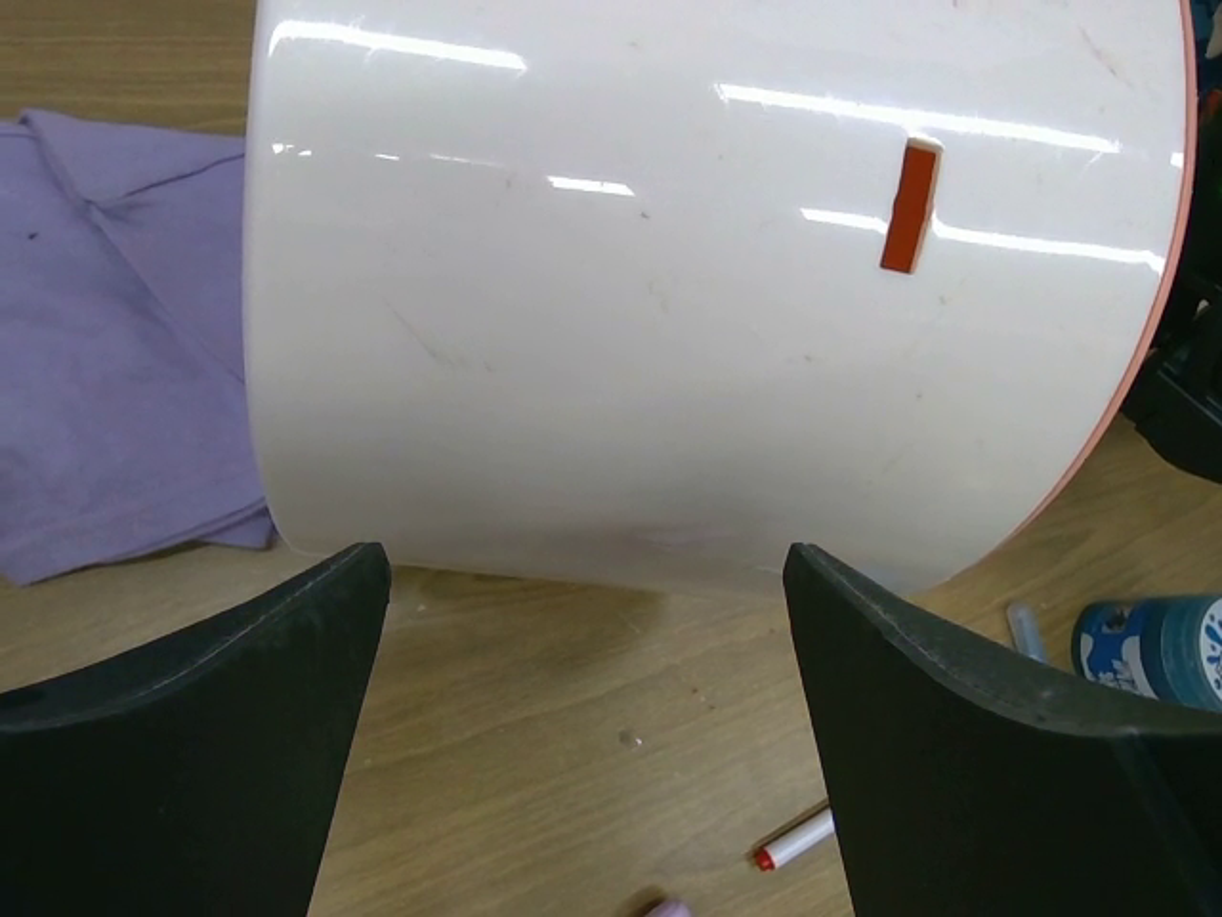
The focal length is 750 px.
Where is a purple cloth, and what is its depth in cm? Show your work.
Location: (115, 342)
Edges: (137, 127), (137, 554)
Apparent span = 554 − 127 = 427 px
True span ≈ 16.9 cm
Depth = focal length × true span / apparent span = 750 × 16.9 / 427 = 29.7 cm
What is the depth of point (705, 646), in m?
0.357
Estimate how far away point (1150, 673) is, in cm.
37.6
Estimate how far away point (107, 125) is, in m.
0.294
